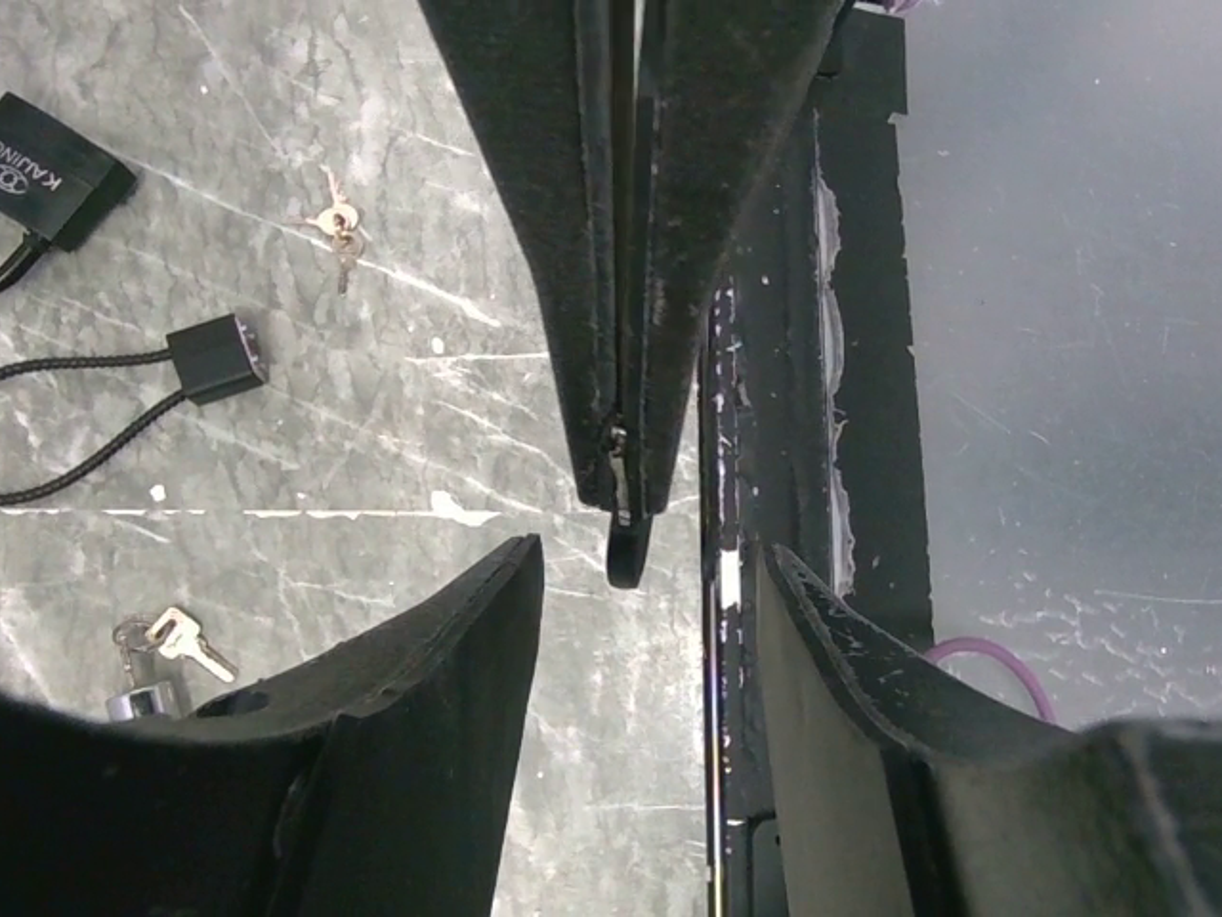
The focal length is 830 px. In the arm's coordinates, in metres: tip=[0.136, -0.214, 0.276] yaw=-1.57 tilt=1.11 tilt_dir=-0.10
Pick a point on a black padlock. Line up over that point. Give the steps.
Black padlock: pixel (29, 170)
Going straight down, the gripper lands at: (649, 560)
Gap right in the image ≈ -0.241 m
Gap up in the image ≈ 0.183 m
Image right, in the arm's axes = (cos(yaw), sin(yaw)) = (cos(-1.57), sin(-1.57)) = (0.001, -1.000)
Image up, in the arm's axes = (-sin(yaw), cos(yaw)) = (1.000, 0.001)
Move = gap right * image right + gap up * image up = -0.241 * (0.001, -1.000) + 0.183 * (1.000, 0.001) = (0.183, 0.241) m
Target = tip + move = (0.136, -0.214) + (0.183, 0.241) = (0.319, 0.027) m
Length of the move = sqrt(0.183^2 + 0.241^2) = 0.303 m
Lined up before moving (within 0.02 m)? 0.303 >= 0.02, so no
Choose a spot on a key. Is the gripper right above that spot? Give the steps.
Key: pixel (176, 631)
Going straight down, the gripper lands at: (649, 560)
Gap right in the image ≈ -0.168 m
Gap up in the image ≈ -0.013 m
Image right, in the arm's axes = (cos(yaw), sin(yaw)) = (cos(-1.57), sin(-1.57)) = (0.001, -1.000)
Image up, in the arm's axes = (-sin(yaw), cos(yaw)) = (1.000, 0.001)
Move = gap right * image right + gap up * image up = -0.168 * (0.001, -1.000) + (-0.013) * (1.000, 0.001) = (-0.013, 0.168) m
Target = tip + move = (0.136, -0.214) + (-0.013, 0.168) = (0.123, -0.046) m
Length of the move = sqrt((-0.013)^2 + 0.168^2) = 0.169 m
Lined up (within 0.02 m)? 0.169 >= 0.02, so no
